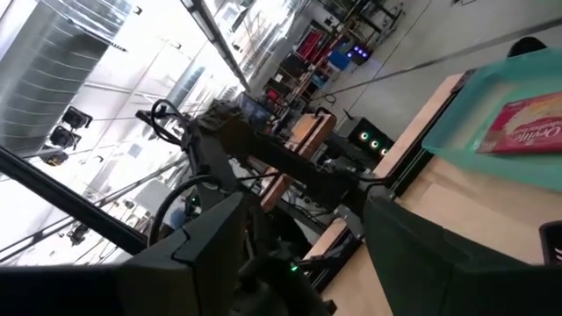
Q1. Quick one: depth of the point at column 24, row 201?
A1. Approximately 3.44m.

Q2. please estimate depth for the point at column 107, row 12
A2. About 2.28m.

Q3. which is nearer, the point at column 468, row 83 or the point at column 108, row 203
A3. The point at column 468, row 83, by the look of it.

Q4. What margin of depth does the point at column 170, row 164 have over the point at column 42, row 154?
A4. Looks like 2.37m.

Q5. If I drew a straight line from the point at column 108, row 203 to the point at column 107, row 12, how long would it be?
A5. It's about 3.53m.

Q6. Camera-to-point at column 198, row 20 range?
A6. Approximately 3.06m.

